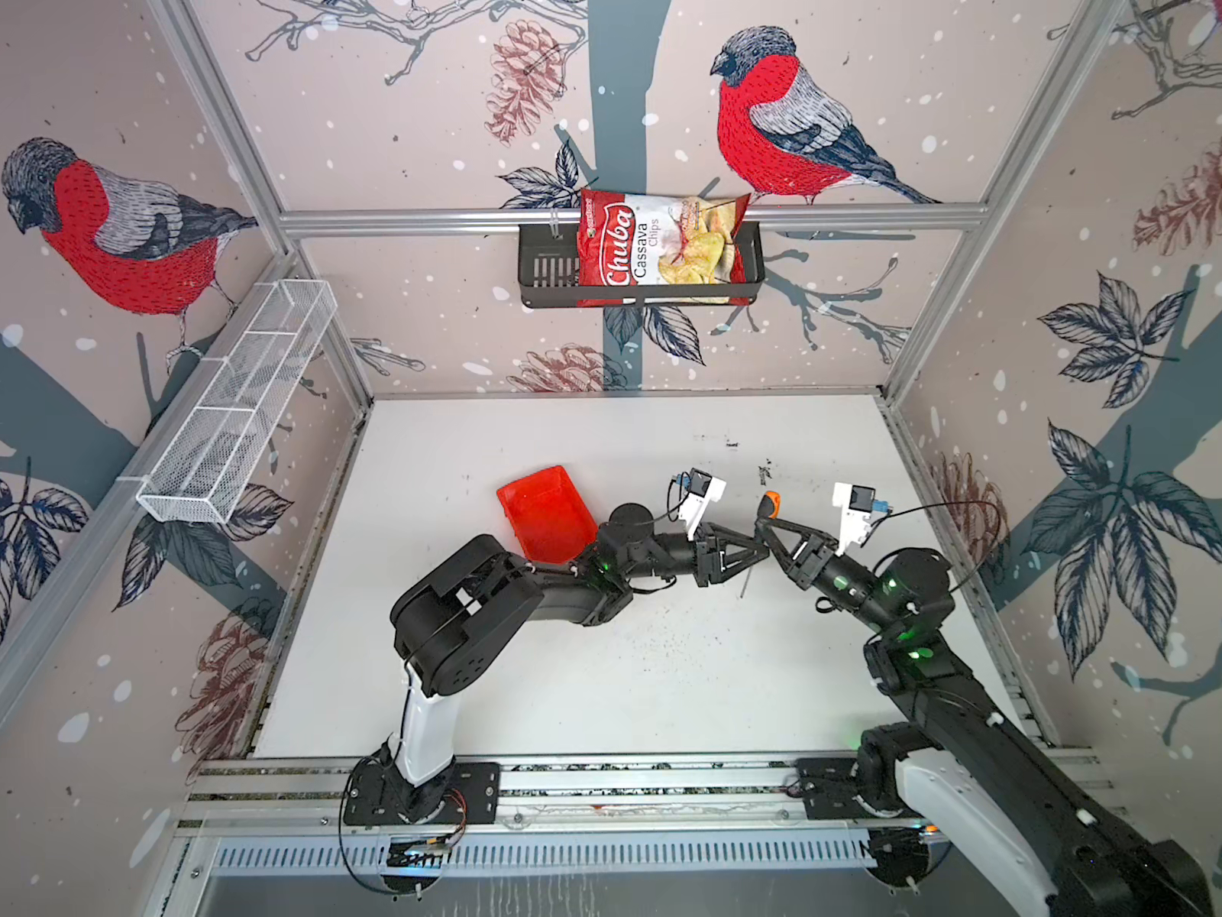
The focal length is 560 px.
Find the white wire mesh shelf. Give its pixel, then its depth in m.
(250, 380), 0.827 m
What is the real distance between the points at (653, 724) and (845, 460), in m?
0.645
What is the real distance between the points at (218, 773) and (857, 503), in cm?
94.3
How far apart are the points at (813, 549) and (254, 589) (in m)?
0.860
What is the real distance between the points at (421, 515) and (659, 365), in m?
0.590
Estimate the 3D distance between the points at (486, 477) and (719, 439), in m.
0.484
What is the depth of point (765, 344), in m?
1.196
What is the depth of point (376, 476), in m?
1.103
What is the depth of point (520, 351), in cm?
119.8
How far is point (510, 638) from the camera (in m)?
0.533
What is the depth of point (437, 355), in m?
1.198
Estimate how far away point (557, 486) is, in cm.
106.2
